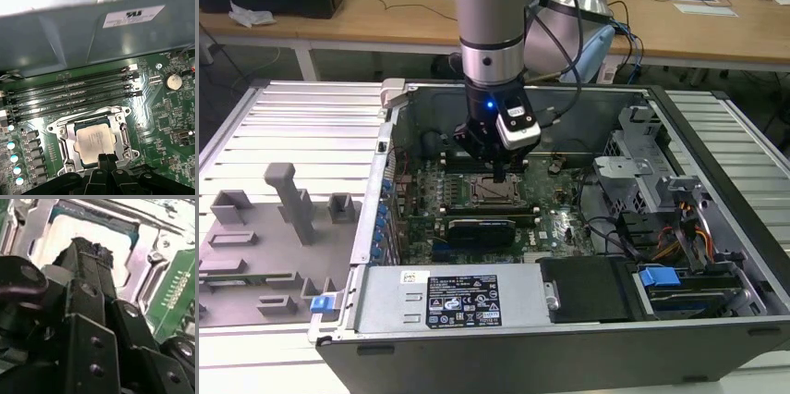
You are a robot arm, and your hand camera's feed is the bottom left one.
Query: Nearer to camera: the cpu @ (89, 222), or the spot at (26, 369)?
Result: spot at (26, 369)
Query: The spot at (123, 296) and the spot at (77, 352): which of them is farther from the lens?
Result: spot at (123, 296)
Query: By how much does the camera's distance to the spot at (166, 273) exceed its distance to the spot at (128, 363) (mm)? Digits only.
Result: 92
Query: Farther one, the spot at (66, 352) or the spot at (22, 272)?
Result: spot at (22, 272)
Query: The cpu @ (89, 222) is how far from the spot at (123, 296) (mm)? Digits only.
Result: 43
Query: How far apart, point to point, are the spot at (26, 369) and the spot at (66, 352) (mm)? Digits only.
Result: 10
